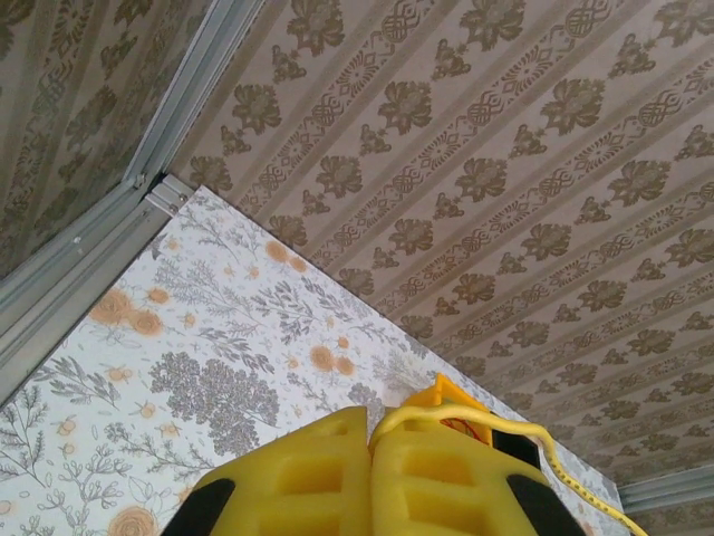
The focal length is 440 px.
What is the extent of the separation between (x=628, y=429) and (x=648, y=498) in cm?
23.2

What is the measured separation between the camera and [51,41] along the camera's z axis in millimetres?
264

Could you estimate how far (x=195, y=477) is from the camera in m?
0.43

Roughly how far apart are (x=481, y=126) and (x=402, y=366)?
39.7 cm

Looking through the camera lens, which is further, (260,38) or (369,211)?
(369,211)

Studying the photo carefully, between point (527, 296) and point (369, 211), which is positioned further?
point (527, 296)

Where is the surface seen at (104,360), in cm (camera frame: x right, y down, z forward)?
(-25.6, 9.1, 43.1)

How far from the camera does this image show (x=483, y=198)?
1.968 ft

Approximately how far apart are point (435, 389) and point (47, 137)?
0.54 meters

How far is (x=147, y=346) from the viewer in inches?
18.36

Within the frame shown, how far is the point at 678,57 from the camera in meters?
0.46

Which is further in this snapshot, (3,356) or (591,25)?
(591,25)

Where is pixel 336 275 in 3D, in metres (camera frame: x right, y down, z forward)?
(-0.041, 0.011, 0.729)

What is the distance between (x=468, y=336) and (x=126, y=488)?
56.4cm

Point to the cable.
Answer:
(480, 415)

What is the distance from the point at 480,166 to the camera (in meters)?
0.57

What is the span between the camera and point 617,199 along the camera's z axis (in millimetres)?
570

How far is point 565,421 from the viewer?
2.910 feet
